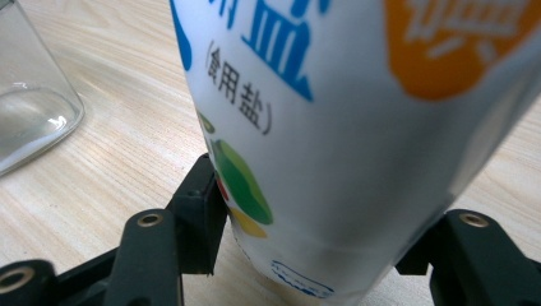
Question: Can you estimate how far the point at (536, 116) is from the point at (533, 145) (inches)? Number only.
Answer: 1.2

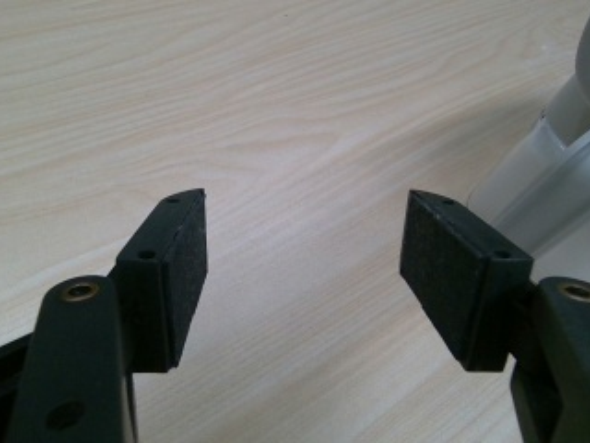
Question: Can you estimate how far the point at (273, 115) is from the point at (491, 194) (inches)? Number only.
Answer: 5.1

